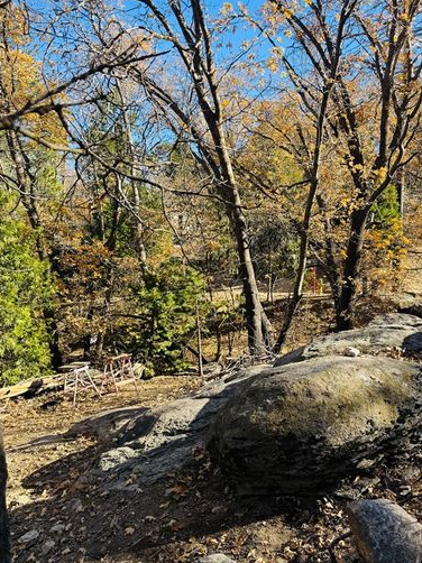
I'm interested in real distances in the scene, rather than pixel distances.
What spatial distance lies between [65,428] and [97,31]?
566cm

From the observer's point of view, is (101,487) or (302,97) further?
(302,97)

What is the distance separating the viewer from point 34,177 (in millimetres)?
5366

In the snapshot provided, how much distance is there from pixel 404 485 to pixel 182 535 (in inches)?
68.1

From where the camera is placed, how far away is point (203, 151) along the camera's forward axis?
7033 mm

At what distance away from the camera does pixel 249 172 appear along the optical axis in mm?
10832

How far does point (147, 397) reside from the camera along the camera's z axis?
960 cm

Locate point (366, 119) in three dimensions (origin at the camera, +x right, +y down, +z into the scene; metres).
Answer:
(3.66, -3.82, 11.37)

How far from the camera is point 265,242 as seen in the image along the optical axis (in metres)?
16.5

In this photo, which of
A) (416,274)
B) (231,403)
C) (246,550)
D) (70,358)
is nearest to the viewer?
(246,550)

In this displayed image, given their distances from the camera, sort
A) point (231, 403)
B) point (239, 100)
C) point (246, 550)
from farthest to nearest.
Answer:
point (239, 100) > point (231, 403) > point (246, 550)

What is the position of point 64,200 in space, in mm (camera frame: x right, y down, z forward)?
(-1100, -614, 3730)

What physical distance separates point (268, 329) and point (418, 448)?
643 cm

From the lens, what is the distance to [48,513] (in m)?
4.89

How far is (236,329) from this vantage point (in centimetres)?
1461

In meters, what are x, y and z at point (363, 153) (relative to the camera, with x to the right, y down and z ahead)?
(3.55, -3.00, 11.32)

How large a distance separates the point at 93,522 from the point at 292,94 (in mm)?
9693

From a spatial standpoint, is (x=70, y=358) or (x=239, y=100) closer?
(x=239, y=100)

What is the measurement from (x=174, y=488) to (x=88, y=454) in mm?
1890

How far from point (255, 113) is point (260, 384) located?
772cm

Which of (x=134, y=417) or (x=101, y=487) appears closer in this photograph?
(x=101, y=487)

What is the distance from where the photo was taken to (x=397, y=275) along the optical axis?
44.7 ft

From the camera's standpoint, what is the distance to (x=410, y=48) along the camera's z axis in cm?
936
